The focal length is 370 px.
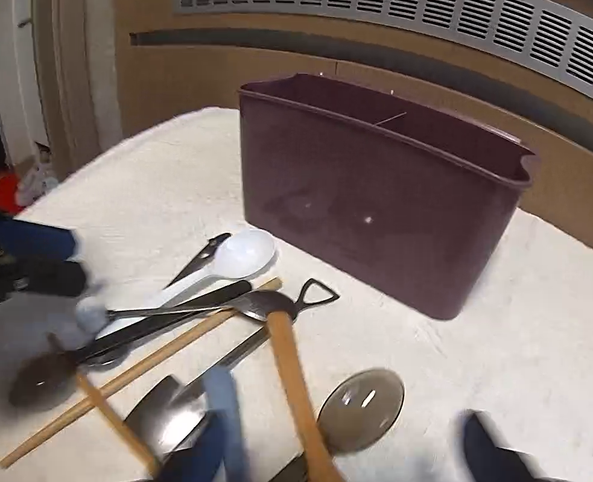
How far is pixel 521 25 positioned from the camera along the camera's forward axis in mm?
264

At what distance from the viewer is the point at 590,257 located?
11.40 inches

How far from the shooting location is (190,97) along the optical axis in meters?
0.57

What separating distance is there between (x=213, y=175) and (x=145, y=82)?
419 millimetres

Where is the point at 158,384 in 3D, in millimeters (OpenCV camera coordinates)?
(-74, 71, 173)

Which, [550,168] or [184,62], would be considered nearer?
[550,168]

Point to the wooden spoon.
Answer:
(323, 450)

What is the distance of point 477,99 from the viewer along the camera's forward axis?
337mm

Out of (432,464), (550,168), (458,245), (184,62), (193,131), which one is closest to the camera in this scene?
(432,464)

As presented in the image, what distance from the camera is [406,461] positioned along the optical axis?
0.478 ft

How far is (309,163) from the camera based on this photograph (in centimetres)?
22.2

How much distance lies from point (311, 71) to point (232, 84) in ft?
0.45

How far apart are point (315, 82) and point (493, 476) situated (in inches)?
10.73

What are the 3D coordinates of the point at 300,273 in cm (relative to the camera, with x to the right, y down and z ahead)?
(0.2, 2.2, 24.6)

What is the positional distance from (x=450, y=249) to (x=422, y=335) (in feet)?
0.19

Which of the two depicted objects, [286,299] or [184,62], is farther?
[184,62]

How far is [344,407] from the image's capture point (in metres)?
0.16

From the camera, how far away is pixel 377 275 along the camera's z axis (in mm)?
230
